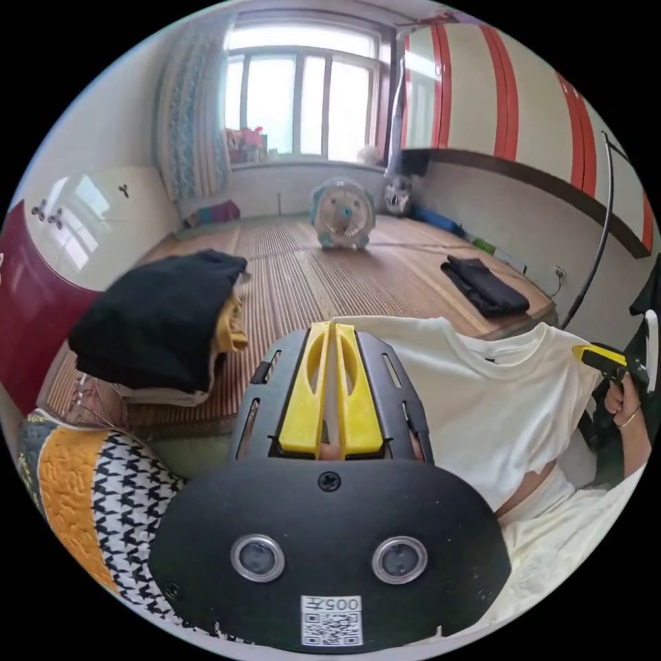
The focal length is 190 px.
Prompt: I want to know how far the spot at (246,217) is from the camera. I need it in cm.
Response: 161.7 cm.

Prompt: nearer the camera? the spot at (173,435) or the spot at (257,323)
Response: The spot at (173,435).

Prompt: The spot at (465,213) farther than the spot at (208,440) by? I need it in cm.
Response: 115.1 cm.

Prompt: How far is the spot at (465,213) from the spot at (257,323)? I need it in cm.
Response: 215.7 cm.

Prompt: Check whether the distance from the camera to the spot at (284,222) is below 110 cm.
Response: No.

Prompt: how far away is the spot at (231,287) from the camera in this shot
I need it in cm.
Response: 38.2 cm.

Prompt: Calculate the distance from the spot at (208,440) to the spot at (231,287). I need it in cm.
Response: 32.0 cm.

